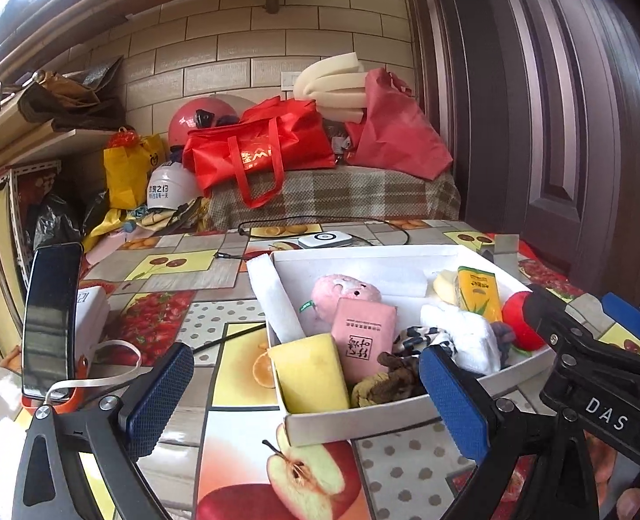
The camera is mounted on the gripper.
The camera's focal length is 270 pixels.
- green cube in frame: no
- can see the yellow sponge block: yes
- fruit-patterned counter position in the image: x=230, y=430
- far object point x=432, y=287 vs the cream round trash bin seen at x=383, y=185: cream round trash bin not found
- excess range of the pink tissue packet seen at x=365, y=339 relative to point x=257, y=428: 35mm
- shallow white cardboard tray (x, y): x=354, y=419
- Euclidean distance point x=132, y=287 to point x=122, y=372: 199mm
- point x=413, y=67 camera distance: 886mm
